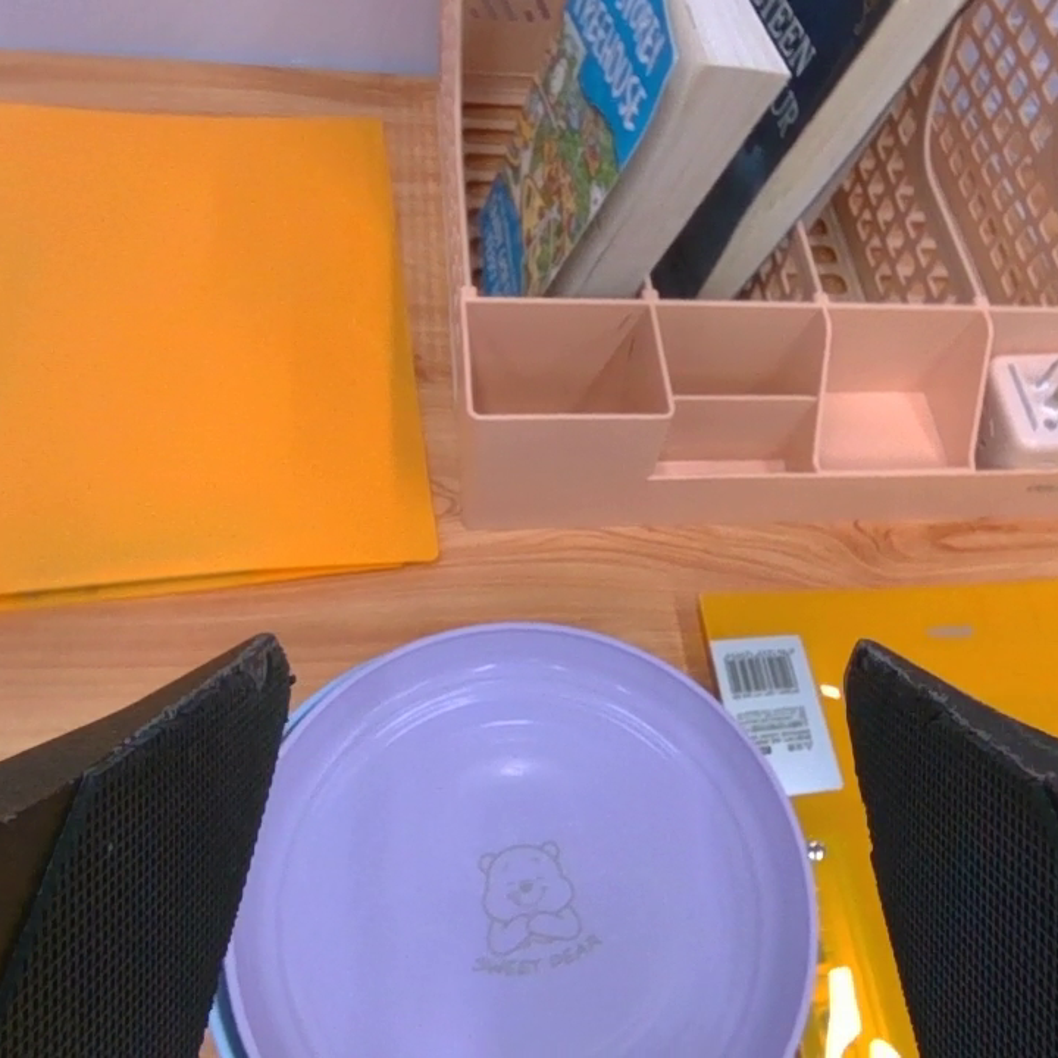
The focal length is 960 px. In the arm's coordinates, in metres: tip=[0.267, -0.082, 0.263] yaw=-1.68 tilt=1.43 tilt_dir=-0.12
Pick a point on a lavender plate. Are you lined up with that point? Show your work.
Lavender plate: pixel (528, 894)
Where the gripper would land if it went straight down: (486, 929)
Error right in the picture ≈ 0.015 m
Error up in the picture ≈ 0.014 m
Picture right, in the arm's axes = (cos(yaw), sin(yaw)) = (cos(-1.68), sin(-1.68)) = (-0.109, -0.994)
Picture up, in the arm's axes = (-sin(yaw), cos(yaw)) = (0.994, -0.109)
Move = error right * picture right + error up * picture up = 0.015 * (-0.109, -0.994) + 0.014 * (0.994, -0.109) = (0.012, -0.016) m
New position = tip + move = (0.267, -0.082) + (0.012, -0.016) = (0.279, -0.098) m
Distance to move = sqrt(0.012^2 + (-0.016)^2) = 0.02000 m
Lined up (within 0.02 m)? 0.02000 >= 0.02, so no
